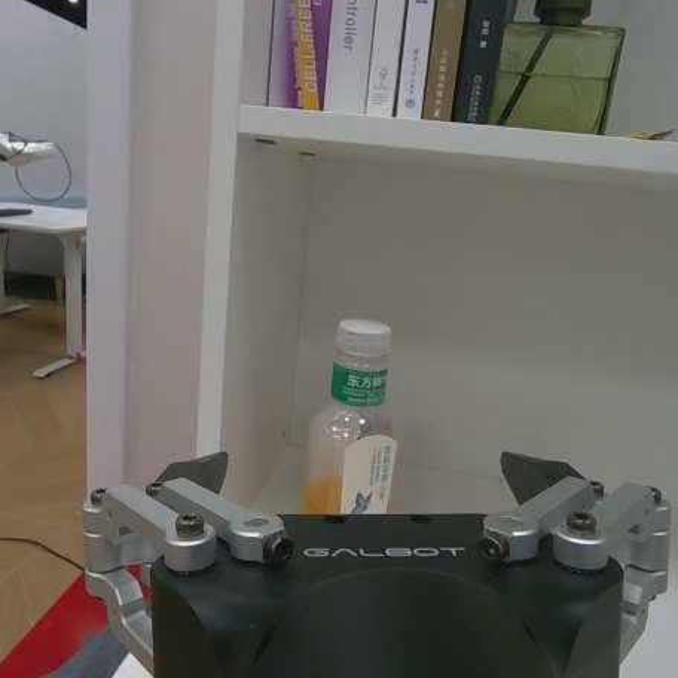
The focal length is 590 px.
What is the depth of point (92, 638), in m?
0.542
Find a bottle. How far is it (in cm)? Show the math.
Location: (351, 448)
Opposite edges: (315, 415), (389, 420)
Apparent span = √((389 − 315)² + (420 − 415)²) = 74 px
Actual span ≈ 5.6 cm
Depth = focal length × actual span ÷ apparent span = 590 × 5.6 ÷ 74 = 44.6 cm
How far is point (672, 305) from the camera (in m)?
0.585
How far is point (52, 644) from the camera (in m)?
0.575
